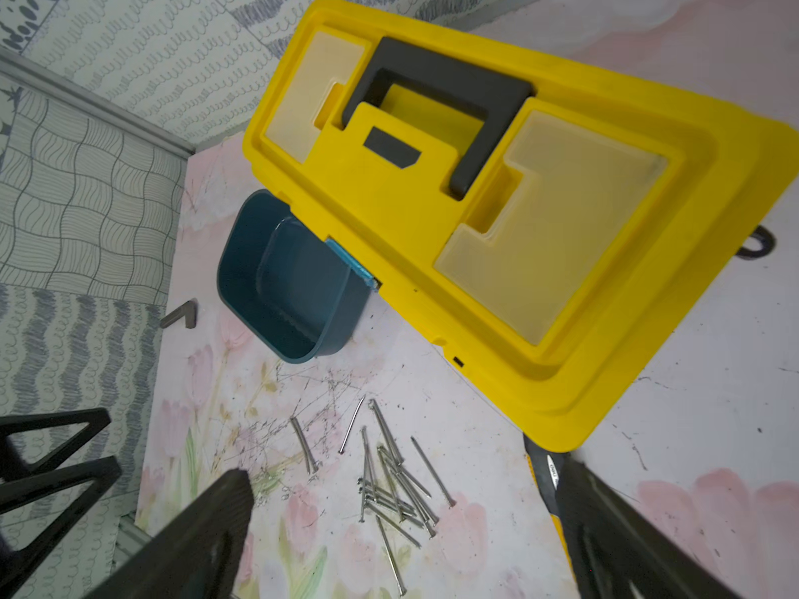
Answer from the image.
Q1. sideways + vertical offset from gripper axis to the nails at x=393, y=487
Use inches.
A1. 0.4in to the left and 10.3in down.

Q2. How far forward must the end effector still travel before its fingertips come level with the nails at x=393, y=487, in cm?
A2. ~18.3cm.

